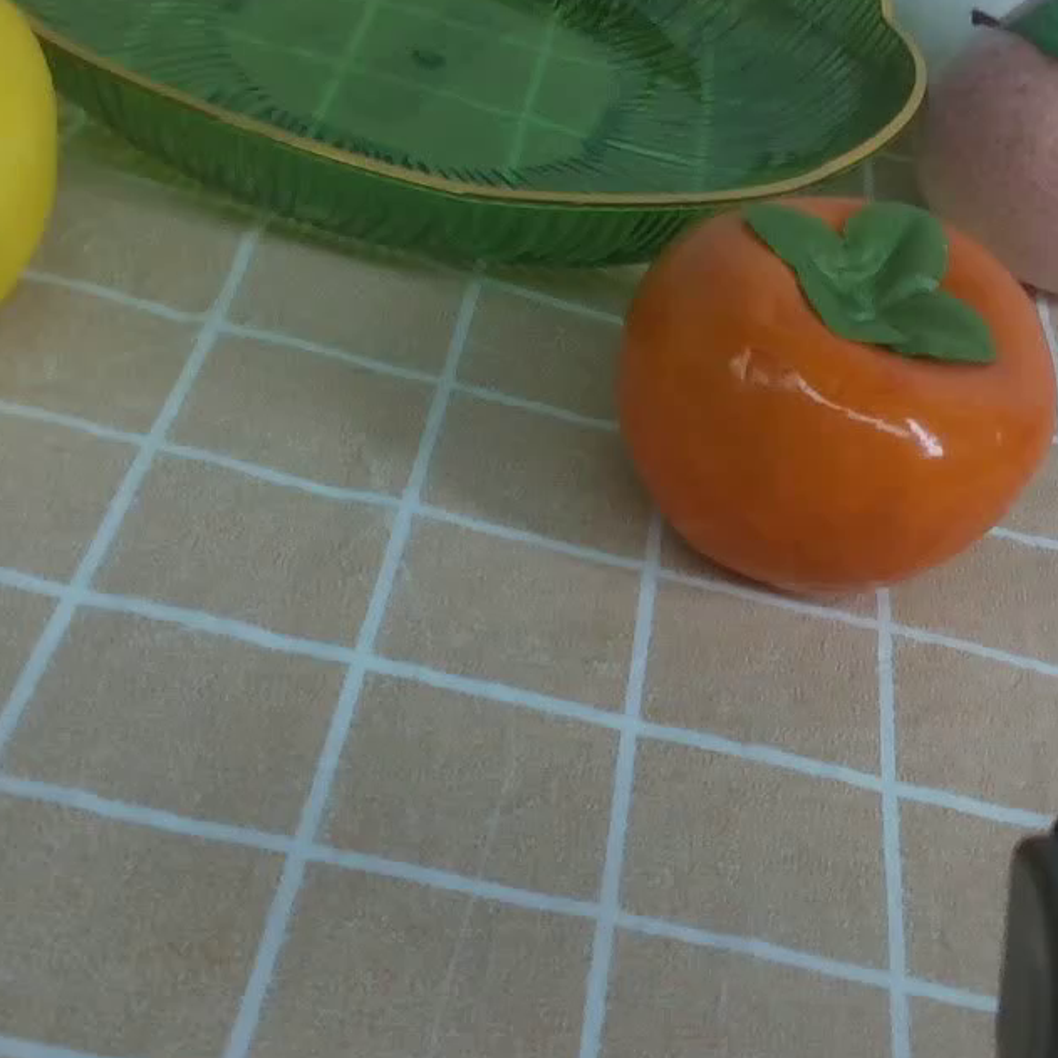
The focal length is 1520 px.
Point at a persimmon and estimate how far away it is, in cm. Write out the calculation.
Location: (834, 394)
Edge pixels: (617, 395), (1057, 395)
Apparent size = 1057 - 617 = 440 px
Physical size ≈ 8.2 cm
Depth = focal length * physical size / apparent size = 1520 * 8.2 / 440 = 28.3 cm
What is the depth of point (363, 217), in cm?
32.2
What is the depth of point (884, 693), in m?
0.290
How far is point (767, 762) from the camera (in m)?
0.270
